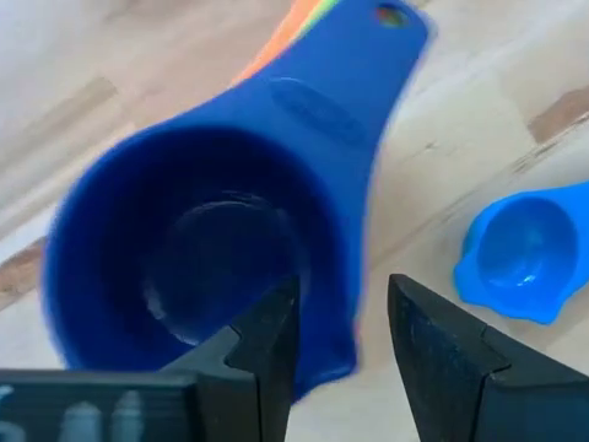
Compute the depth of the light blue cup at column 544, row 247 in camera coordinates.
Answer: 17.2 cm or so.
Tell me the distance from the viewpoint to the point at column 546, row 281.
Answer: 17.1 cm, roughly.
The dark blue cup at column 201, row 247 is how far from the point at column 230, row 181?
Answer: Somewhere around 2.8 cm.
